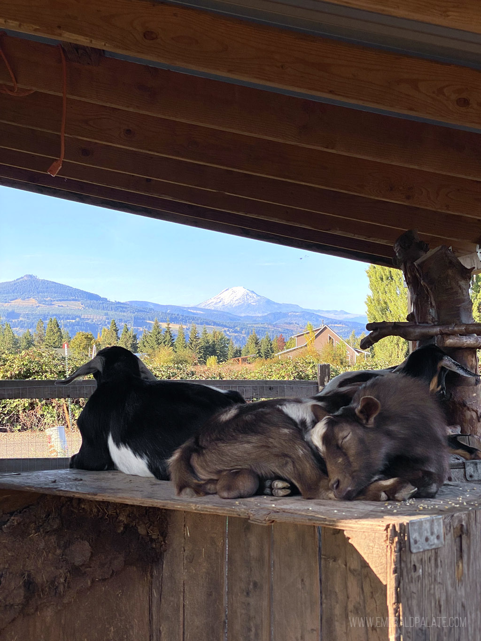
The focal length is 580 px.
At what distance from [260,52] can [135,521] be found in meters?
2.07

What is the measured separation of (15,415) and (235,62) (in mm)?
9858

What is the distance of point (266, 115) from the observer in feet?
9.42

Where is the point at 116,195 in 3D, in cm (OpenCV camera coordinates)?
(-97, -98, 453)

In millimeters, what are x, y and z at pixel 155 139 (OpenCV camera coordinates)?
(-495, -1058, 3387)

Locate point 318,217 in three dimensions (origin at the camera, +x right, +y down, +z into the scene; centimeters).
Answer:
(56, -74, 417)

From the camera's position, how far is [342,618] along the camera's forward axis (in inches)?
76.9

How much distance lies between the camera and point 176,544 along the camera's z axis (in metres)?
2.62

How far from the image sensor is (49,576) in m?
2.47

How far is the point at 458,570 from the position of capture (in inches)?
71.8

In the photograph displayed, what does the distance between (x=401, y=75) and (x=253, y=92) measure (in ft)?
2.75

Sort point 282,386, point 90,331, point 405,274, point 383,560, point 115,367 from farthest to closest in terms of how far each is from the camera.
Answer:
point 90,331 → point 282,386 → point 405,274 → point 115,367 → point 383,560

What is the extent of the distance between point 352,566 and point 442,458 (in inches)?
20.7

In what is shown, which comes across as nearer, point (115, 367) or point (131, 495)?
point (131, 495)

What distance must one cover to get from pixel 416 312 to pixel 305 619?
229 centimetres

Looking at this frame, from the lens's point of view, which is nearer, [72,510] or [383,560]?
[383,560]

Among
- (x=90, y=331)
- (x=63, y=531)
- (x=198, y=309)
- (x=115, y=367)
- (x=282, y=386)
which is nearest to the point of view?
(x=63, y=531)

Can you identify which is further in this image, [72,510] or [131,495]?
[72,510]

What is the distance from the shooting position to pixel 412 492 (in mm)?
1981

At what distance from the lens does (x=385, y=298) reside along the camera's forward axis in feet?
64.3

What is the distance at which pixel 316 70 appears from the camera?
229cm

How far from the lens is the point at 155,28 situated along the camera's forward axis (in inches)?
88.0

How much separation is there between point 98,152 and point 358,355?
14.6 metres
